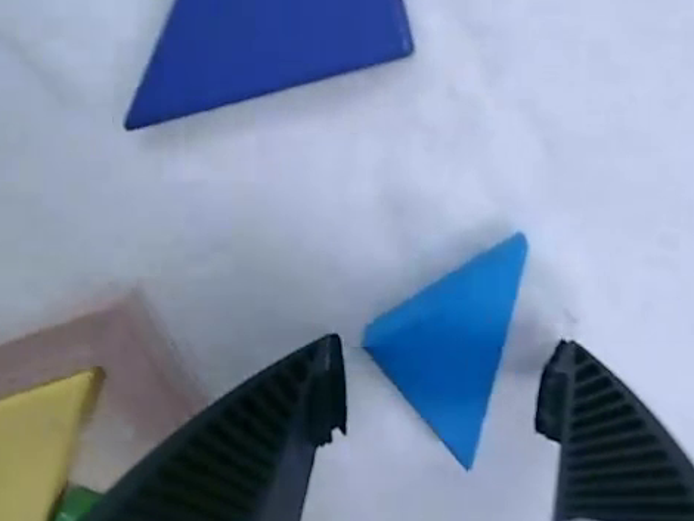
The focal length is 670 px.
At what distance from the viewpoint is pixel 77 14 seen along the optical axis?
11.9cm

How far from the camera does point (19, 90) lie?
12.5cm

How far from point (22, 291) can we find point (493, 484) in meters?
0.112

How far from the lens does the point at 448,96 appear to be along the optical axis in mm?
119

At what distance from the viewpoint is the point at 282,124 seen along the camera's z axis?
4.88 inches

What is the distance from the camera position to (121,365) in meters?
0.149

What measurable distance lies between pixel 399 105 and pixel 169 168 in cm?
4.6

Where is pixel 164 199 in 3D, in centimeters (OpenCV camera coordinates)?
(-3.6, -1.2, 13.3)

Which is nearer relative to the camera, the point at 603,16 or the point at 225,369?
the point at 603,16

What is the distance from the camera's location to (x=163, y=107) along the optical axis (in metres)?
0.119

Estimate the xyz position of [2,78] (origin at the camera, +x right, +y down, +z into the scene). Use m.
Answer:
(-0.063, -0.033, 0.124)

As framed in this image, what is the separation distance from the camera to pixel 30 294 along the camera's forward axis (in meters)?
0.144

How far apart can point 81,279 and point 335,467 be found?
0.070 m

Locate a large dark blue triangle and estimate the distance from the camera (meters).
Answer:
[278, 2], 0.110 meters

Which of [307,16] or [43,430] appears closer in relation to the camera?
[307,16]

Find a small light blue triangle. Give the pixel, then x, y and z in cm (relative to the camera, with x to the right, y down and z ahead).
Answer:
(455,334), at (2.1, 1.4, 12.9)

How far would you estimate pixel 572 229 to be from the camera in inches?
5.03

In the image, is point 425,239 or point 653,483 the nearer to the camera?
point 653,483

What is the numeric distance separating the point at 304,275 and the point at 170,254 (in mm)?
28
